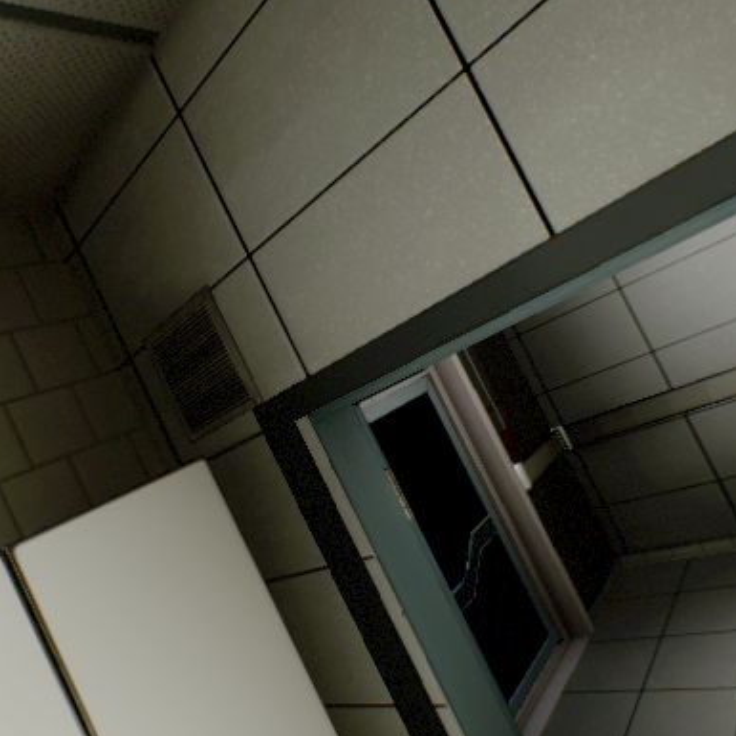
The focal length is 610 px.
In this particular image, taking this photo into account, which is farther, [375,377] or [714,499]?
[714,499]

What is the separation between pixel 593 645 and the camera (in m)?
3.96

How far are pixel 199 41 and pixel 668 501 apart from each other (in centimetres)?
426

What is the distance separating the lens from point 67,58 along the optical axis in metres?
1.69

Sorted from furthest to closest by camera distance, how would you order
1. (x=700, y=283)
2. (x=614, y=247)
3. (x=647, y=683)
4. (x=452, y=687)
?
1. (x=700, y=283)
2. (x=647, y=683)
3. (x=452, y=687)
4. (x=614, y=247)

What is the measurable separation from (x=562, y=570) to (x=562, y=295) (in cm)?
331

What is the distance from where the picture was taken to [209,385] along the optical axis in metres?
2.07

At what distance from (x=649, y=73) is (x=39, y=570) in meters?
1.64

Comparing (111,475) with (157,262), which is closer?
(157,262)

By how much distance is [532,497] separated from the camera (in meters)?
4.27

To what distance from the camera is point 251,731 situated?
5.26 ft

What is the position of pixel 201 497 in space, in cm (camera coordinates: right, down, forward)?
(-49, 38, 176)

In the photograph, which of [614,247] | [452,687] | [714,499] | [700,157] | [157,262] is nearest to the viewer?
[700,157]

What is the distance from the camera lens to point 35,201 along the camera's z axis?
228 cm

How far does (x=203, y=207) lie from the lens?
1.89m

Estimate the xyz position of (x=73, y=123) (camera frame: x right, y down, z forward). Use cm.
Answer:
(-97, -80, 197)

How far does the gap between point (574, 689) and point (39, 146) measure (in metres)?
3.83

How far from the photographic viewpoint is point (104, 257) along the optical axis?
2259mm

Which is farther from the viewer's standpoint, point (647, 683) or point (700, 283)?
point (700, 283)

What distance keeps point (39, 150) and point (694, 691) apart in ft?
12.5

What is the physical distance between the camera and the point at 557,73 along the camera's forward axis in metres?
1.23

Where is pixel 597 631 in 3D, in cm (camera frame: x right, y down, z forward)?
(150, 174, 409)

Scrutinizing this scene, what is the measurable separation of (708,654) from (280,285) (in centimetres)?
318
